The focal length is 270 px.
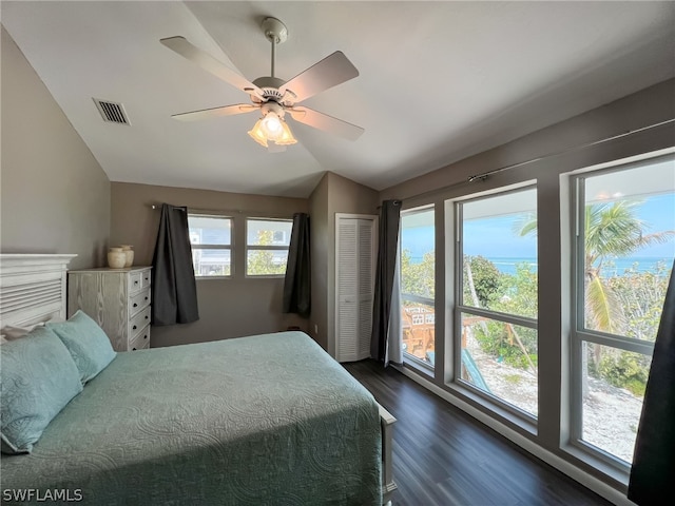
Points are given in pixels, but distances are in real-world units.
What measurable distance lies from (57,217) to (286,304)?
2661 millimetres

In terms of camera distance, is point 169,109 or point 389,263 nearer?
point 169,109

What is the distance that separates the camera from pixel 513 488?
1.65 metres

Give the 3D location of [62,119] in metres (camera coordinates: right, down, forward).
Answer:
(-2.36, -1.15, 2.34)

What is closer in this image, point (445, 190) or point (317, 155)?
point (445, 190)

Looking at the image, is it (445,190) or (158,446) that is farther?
(445,190)

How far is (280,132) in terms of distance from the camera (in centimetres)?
154

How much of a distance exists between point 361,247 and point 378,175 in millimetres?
964

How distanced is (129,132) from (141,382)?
245 cm

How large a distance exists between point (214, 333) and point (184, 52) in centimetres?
352

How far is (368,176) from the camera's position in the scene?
3412 millimetres

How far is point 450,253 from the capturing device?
9.15 feet

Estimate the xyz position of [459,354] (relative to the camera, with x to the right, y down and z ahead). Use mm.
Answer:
(1237, 1034, 2766)

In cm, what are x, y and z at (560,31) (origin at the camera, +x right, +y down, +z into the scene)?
(107, -106, 130)

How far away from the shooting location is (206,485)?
1.08 meters

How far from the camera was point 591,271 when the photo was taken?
1.83 meters

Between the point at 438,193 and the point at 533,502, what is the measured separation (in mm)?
2414

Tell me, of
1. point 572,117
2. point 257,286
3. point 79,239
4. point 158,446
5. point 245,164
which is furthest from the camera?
point 257,286

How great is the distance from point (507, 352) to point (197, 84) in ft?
11.1

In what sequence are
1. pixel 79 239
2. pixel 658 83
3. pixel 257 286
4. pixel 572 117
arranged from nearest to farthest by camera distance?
pixel 658 83, pixel 572 117, pixel 79 239, pixel 257 286

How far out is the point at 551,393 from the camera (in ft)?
6.17

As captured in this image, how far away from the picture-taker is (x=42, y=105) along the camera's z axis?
2.06m

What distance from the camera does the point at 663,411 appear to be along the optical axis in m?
1.32
